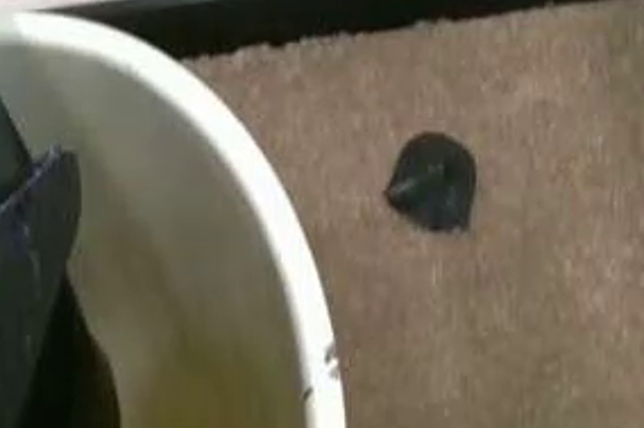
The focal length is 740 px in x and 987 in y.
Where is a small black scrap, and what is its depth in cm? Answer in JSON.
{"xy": [431, 189], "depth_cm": 54.2}
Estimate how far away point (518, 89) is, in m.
0.570
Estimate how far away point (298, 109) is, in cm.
57.9
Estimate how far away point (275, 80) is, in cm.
59.1
